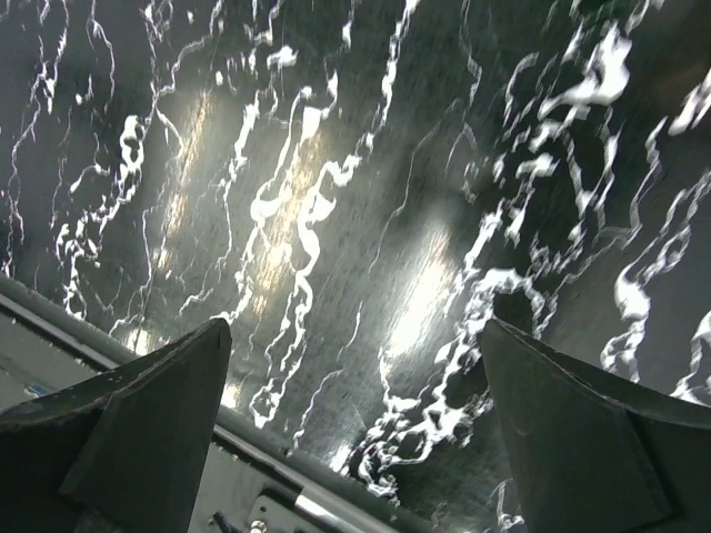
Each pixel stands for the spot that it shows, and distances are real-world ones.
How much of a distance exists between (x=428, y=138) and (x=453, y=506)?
0.282m

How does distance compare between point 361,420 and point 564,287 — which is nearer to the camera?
point 564,287

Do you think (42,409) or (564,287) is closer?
(42,409)

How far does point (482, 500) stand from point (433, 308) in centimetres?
15.8

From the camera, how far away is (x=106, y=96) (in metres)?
0.353

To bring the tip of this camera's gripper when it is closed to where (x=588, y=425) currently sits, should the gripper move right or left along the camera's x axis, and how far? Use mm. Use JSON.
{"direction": "right", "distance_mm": 44}

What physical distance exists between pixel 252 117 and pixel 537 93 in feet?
0.644

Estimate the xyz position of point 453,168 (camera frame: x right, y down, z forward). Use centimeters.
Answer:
(6.2, -6.8, 28.9)

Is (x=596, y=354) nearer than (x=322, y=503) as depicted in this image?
Yes

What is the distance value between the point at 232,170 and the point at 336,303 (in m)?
0.130

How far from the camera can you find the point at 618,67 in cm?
25.1

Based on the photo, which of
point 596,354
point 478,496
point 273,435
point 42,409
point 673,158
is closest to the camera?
point 42,409

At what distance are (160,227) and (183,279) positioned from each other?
0.048 meters

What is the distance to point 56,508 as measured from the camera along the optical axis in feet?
0.216

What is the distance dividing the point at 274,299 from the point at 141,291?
5.18 inches

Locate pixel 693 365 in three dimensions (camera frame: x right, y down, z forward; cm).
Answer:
(21.1, 6.0, 27.2)

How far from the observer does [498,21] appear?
0.264 meters

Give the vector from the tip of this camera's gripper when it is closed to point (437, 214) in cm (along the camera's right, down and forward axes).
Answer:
(5.5, -5.8, 14.9)

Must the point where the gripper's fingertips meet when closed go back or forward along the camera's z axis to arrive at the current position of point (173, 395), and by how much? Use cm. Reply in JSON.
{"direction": "back", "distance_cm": 4.6}

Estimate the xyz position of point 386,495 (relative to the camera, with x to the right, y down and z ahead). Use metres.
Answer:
(0.022, 0.186, 0.358)

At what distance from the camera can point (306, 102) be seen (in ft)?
1.008

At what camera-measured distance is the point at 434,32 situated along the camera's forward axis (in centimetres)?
27.5

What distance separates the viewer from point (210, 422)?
129 millimetres

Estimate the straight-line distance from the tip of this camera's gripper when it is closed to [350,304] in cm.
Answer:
18.2

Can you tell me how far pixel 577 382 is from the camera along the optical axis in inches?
3.51

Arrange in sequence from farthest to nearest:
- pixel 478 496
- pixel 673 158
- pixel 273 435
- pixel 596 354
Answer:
pixel 273 435 → pixel 478 496 → pixel 596 354 → pixel 673 158

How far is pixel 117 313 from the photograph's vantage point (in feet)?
1.309
